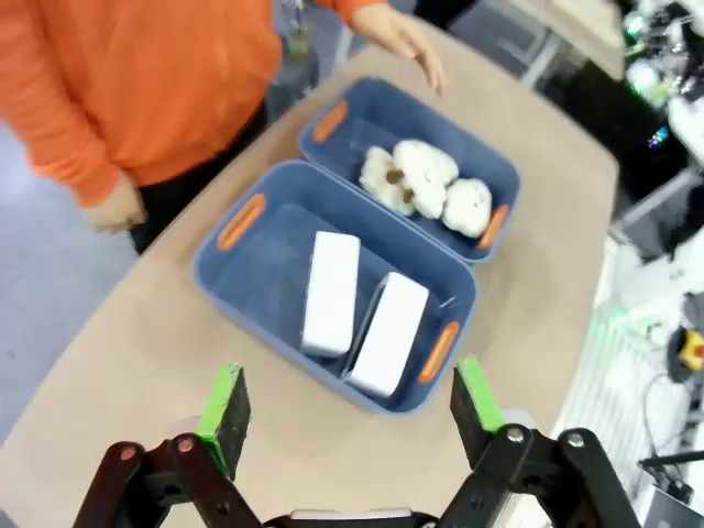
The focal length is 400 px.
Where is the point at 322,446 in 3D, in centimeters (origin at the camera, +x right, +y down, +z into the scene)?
(-3.3, 20.4, 43.1)

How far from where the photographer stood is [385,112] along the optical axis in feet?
1.925

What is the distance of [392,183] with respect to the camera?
499 mm

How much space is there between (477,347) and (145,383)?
16.89 inches

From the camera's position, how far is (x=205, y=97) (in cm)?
46.5

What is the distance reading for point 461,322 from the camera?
434 millimetres

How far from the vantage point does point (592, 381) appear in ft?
2.344

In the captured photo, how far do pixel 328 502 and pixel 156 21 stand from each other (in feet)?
1.858

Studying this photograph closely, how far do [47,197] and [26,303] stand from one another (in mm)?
471

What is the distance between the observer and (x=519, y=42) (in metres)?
2.605

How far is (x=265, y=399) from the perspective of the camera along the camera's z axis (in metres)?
0.438

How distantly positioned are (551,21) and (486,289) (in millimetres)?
1402

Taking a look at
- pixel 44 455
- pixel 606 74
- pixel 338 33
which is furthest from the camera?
pixel 338 33

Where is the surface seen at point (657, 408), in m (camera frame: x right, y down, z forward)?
(0.745, 0.338, 0.727)

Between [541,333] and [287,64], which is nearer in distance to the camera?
[541,333]

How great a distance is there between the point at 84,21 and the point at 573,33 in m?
1.719

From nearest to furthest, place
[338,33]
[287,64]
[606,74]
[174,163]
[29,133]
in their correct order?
[29,133] → [174,163] → [287,64] → [606,74] → [338,33]

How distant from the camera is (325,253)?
1.417ft

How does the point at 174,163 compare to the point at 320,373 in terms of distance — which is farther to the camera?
the point at 174,163

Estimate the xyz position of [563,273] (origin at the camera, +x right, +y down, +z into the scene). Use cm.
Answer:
(35.6, 0.6, 60.6)

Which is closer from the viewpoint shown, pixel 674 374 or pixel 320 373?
pixel 320 373

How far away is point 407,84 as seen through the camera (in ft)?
2.270

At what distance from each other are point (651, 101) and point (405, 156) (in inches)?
61.28
